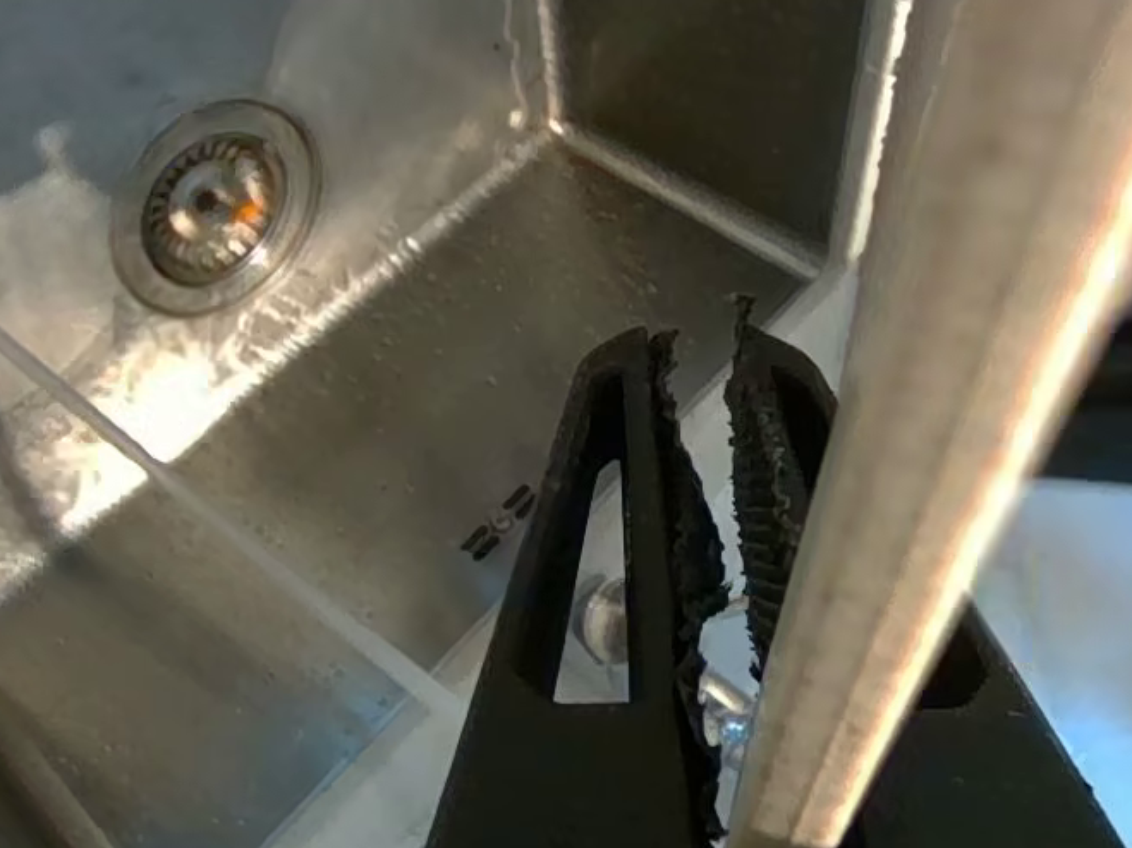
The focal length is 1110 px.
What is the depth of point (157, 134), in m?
0.498
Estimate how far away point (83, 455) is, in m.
0.555
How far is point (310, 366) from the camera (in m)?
0.628
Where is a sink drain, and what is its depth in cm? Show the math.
Location: (222, 184)
Edges: (124, 281), (302, 131)
Size in pixels = sqrt((302 - 124)**2 + (281 - 131)**2) = 233 px
True size ~ 11.4 cm
Depth = focal length * true size / size in pixels = 1110 * 11.4 / 233 = 54.3 cm
